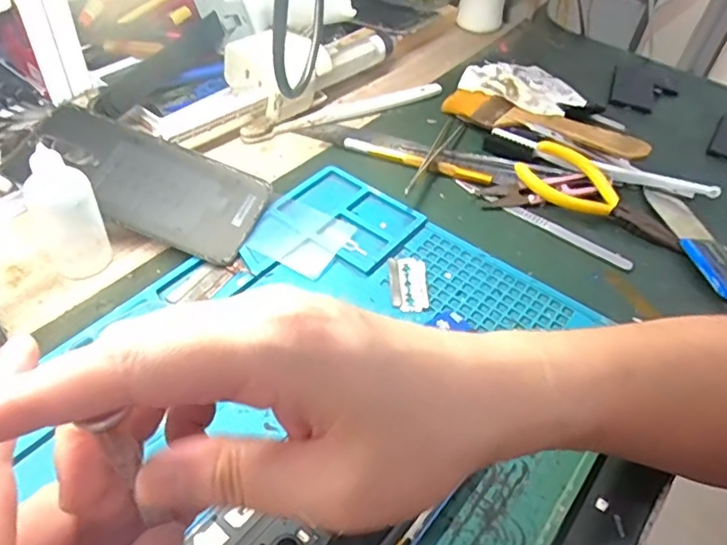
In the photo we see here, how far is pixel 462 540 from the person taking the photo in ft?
0.84

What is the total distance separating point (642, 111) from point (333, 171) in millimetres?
297

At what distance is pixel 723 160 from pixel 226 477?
478 millimetres

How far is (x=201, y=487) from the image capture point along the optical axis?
167mm

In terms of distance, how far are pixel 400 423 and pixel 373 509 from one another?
0.082 feet

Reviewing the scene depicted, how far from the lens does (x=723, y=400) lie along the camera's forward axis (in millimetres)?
231

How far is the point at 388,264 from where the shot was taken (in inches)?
14.45

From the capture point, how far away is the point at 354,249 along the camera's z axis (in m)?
0.37

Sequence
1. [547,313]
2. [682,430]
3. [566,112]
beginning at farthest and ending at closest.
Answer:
[566,112] > [547,313] > [682,430]

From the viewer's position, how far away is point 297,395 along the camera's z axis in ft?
0.51

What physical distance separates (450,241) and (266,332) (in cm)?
25.1

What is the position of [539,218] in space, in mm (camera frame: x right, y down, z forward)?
(123, -38, 408)

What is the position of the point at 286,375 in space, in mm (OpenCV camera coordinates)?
(-21, 27, 153)

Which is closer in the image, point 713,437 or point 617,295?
point 713,437

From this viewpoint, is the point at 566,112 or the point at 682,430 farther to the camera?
the point at 566,112

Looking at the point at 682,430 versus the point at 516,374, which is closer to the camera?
the point at 516,374

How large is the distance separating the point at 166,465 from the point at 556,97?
464 mm

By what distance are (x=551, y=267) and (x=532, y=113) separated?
15.4 centimetres

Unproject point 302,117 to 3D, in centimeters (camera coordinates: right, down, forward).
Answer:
(-5.0, -12.6, 47.0)

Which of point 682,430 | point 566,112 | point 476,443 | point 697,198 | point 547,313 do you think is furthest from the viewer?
point 566,112

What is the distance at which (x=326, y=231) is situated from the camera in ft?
1.25

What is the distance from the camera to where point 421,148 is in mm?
455

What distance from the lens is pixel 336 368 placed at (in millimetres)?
157
